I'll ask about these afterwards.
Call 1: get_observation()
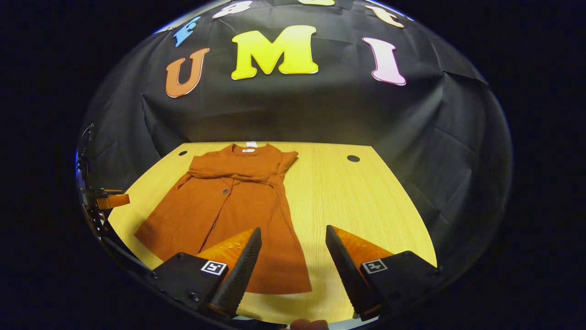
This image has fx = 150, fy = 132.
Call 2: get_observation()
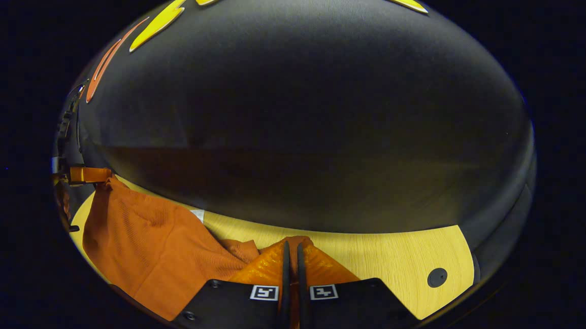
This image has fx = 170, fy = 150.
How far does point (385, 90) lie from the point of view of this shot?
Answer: Maybe 0.089 meters.
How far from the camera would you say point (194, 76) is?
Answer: Somewhere near 0.093 meters.
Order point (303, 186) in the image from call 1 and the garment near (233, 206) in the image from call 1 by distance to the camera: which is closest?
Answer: Going with the garment near (233, 206) in the image from call 1.
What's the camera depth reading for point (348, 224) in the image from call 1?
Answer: Maybe 0.309 meters.
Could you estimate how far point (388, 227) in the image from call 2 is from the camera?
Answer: Around 0.227 meters.
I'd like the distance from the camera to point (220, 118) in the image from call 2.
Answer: 0.120 meters, roughly.
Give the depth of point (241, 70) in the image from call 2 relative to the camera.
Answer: I'd estimate 0.092 meters.
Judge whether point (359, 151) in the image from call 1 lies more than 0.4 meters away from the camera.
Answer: Yep
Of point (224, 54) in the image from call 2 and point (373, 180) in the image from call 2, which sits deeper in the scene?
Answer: The farther one is point (373, 180) in the image from call 2.
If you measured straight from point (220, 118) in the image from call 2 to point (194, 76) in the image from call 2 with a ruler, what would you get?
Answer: approx 0.048 meters
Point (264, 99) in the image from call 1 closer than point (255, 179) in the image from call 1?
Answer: Nope
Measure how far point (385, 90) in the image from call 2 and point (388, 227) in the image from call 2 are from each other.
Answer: I'd say 0.249 meters.
